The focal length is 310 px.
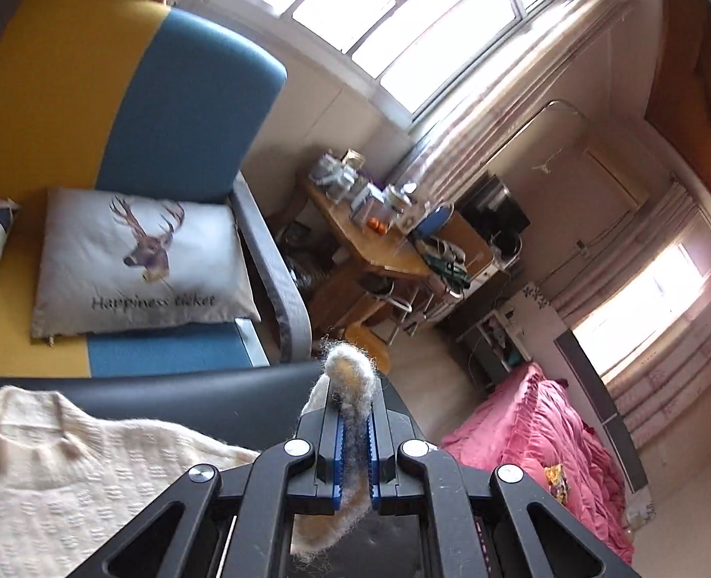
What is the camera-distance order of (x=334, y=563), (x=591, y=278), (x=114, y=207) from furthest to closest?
(x=591, y=278) > (x=114, y=207) > (x=334, y=563)

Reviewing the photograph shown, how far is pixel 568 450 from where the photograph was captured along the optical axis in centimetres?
110.8

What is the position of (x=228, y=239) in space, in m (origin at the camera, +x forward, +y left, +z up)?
(0.678, 0.298, 0.119)

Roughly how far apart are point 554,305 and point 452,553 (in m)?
2.82

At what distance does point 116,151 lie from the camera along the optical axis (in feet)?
1.52

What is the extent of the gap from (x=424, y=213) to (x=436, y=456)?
4.465 ft

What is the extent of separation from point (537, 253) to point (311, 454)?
112.90 inches

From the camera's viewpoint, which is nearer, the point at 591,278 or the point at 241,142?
the point at 241,142

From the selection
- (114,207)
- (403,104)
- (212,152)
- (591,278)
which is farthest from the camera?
(591,278)

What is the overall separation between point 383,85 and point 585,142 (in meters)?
2.21

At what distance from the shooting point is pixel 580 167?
206.1 centimetres

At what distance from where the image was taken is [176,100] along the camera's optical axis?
493 mm

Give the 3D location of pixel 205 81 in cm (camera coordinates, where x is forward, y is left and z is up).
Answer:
(51.0, 32.8, 46.6)

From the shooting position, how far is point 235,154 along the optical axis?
2.261ft

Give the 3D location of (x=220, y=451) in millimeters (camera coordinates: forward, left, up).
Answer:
(303, 159, -190)

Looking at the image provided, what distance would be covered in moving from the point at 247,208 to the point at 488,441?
112.7 centimetres

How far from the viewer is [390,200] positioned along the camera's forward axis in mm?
1160

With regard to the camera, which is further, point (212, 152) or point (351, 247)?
point (351, 247)

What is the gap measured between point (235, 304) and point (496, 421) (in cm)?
116.2

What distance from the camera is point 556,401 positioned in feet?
5.34

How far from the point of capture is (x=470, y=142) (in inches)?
47.32

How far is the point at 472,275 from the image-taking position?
1.91 meters

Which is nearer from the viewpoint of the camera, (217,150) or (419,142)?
(217,150)
